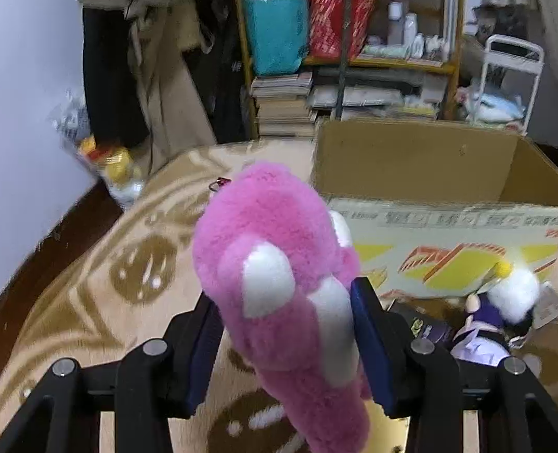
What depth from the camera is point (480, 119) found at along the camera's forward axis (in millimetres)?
757

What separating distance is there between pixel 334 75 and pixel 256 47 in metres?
0.28

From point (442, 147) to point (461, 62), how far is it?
2.569ft

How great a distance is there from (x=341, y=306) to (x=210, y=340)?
0.138 ft

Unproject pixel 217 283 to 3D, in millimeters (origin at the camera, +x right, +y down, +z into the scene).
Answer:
(-16, 15, 82)

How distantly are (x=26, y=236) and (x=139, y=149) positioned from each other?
0.52 meters

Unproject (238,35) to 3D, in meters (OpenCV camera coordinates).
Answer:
(-0.143, -0.654, 0.958)

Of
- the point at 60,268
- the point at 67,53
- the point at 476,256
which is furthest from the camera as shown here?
the point at 60,268

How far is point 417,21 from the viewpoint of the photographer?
904 millimetres

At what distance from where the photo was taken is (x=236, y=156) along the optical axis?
51.6cm

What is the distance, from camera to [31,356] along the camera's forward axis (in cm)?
25.8

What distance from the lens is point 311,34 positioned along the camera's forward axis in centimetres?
84.6

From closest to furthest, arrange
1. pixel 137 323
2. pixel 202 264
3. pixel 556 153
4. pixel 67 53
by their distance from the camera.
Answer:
pixel 202 264 < pixel 137 323 < pixel 67 53 < pixel 556 153

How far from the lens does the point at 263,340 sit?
0.08 meters

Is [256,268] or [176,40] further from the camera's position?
[176,40]

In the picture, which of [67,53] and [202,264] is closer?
[202,264]

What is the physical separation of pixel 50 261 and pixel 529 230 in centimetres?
127.5

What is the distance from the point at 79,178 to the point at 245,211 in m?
1.22

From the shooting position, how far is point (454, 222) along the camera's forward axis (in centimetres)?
20.8

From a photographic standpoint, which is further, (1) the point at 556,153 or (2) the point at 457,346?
(1) the point at 556,153

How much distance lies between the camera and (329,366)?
93mm

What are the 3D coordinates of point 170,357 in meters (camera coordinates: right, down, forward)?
(-0.028, 0.034, 0.074)

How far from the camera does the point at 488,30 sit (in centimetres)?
63.8
